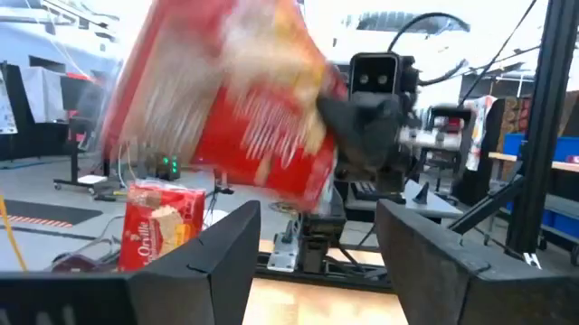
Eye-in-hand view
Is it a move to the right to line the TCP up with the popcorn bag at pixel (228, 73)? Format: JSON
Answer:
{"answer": false}
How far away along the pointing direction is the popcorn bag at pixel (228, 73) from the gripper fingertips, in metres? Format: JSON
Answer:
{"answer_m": 0.062}
